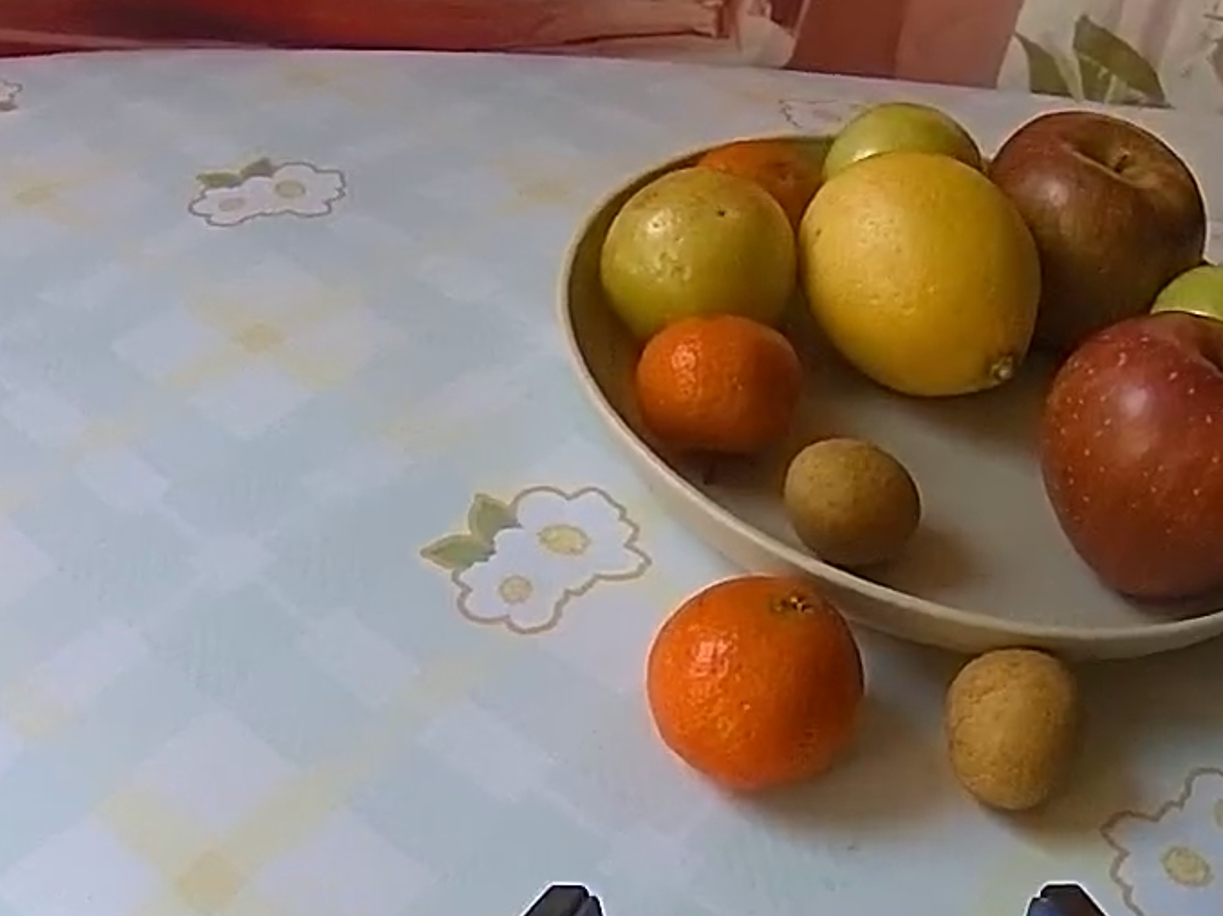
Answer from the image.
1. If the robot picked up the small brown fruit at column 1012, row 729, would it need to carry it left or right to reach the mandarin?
Left.
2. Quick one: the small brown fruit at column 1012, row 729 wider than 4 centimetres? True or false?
False.
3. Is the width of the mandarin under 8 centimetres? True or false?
True.
